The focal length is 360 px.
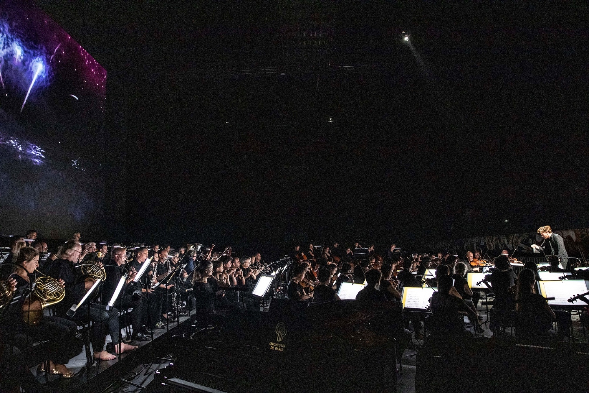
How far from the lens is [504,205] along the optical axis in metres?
14.2

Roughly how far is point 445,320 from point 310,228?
15.8 metres

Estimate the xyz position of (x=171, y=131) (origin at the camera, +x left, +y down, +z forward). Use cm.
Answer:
(615, -327, 1786)

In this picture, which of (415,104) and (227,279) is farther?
(415,104)

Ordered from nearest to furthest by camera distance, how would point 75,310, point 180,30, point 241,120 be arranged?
point 75,310
point 180,30
point 241,120

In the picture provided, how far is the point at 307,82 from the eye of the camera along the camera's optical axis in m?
14.9

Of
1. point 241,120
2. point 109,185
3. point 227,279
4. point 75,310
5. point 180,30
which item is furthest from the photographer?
point 241,120

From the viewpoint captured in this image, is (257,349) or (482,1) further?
(482,1)

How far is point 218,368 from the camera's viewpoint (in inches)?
90.2

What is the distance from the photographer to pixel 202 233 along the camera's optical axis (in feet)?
61.3

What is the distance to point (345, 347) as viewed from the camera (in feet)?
7.27

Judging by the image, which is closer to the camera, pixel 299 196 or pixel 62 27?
pixel 62 27

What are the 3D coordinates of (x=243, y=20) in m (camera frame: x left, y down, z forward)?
(1.53, -5.32, 10.84)

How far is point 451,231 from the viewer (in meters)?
17.6

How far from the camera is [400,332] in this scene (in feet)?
12.3

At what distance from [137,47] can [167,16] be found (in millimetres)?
2309

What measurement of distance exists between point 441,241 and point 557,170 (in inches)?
256

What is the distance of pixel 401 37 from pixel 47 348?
1204 centimetres

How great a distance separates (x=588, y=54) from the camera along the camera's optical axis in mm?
9664

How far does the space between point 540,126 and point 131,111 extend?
1673 centimetres

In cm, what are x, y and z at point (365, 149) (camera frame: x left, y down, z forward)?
(-391, -258, 1970)

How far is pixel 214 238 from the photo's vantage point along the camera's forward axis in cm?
1889

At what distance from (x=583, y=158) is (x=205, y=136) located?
51.3 ft
